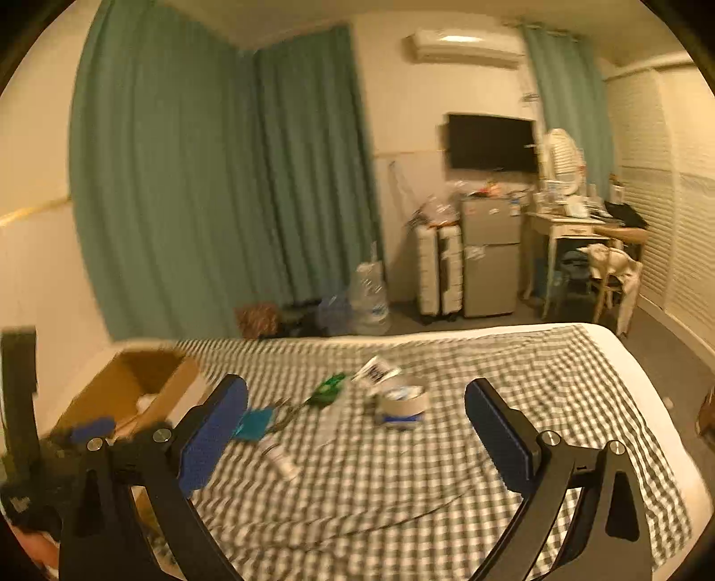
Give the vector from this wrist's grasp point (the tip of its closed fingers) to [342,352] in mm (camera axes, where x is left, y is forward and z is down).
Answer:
(29, 413, 70)

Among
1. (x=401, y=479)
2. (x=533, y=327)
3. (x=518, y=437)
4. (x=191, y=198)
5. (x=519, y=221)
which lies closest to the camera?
(x=518, y=437)

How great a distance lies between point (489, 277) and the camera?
1.62 m

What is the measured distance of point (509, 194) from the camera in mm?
1664

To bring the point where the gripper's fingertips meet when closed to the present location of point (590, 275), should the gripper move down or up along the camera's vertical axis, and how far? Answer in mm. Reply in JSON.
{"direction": "up", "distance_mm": 163}

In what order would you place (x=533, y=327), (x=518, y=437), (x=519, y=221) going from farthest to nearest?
(x=519, y=221), (x=533, y=327), (x=518, y=437)

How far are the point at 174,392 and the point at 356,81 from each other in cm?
215.7

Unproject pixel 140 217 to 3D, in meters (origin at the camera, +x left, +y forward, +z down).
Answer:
(0.900, 0.851, -0.341)

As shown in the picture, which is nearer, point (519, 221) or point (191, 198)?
point (191, 198)

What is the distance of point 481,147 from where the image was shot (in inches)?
62.45

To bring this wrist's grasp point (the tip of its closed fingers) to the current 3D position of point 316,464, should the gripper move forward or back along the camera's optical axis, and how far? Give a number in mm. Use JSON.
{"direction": "forward", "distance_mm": 194}

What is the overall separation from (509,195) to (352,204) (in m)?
1.16

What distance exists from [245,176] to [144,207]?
3.325 feet

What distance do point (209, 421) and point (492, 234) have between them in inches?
68.91

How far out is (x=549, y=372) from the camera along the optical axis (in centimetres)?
37.8

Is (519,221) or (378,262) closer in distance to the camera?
(519,221)

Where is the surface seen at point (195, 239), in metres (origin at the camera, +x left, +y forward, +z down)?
(0.832, 1.226, -0.309)

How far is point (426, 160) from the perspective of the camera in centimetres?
173.9

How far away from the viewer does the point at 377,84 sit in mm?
1577

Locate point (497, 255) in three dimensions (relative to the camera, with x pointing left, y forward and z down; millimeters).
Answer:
(-886, 1559, -275)

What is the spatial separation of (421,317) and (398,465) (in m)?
1.56

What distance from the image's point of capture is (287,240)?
2108 mm

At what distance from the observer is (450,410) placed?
0.37 meters

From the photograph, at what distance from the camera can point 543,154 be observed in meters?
1.47

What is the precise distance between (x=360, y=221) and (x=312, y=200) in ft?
1.33

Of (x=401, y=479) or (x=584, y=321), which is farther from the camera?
(x=584, y=321)

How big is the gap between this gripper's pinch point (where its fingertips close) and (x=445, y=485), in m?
0.26
